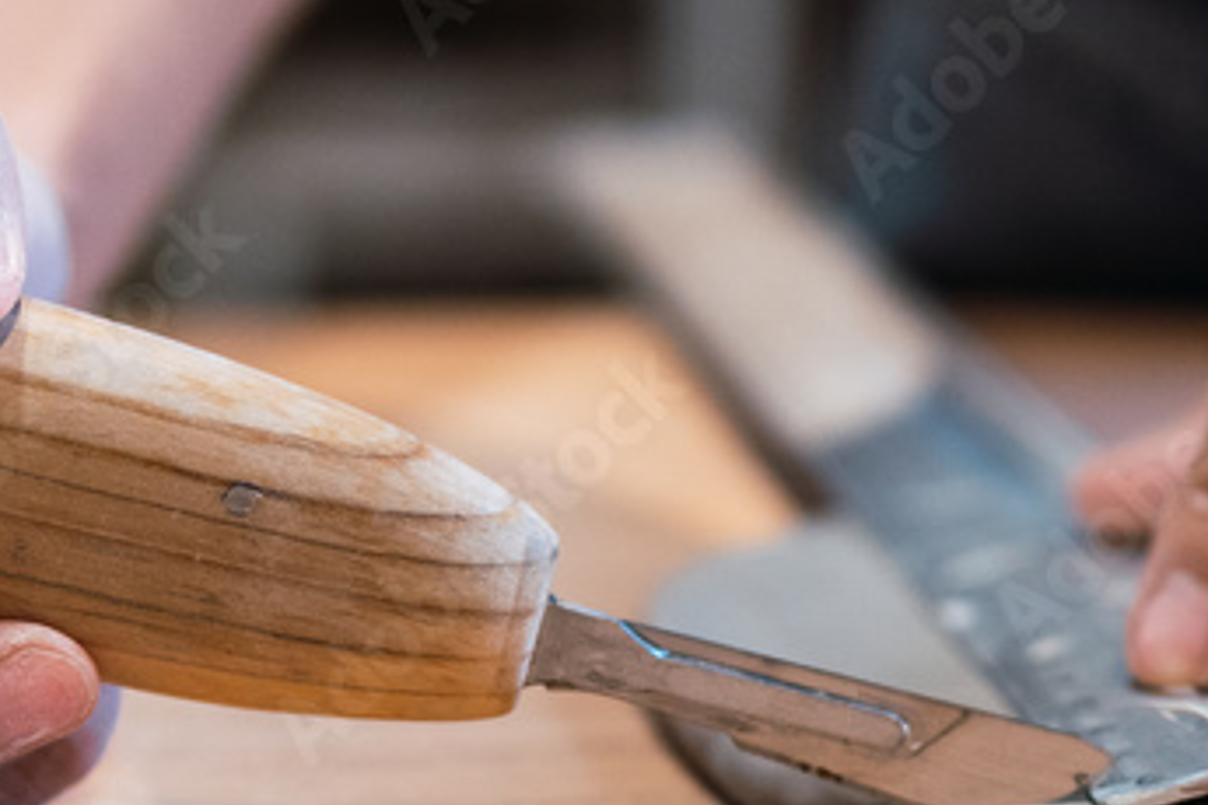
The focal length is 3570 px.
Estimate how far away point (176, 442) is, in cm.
33.5
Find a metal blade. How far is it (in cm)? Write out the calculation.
Pixel: (821, 719)
Endpoints: (540, 642), (1094, 775)
Span in pixels = sqrt((1094 - 540)^2 + (775 - 642)^2) = 570 px
True span ≈ 5.7 cm
Depth = focal length * true span / span in pixels = 3570 * 5.7 / 570 = 35.7 cm
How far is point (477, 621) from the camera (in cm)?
34.7
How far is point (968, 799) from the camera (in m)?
0.361
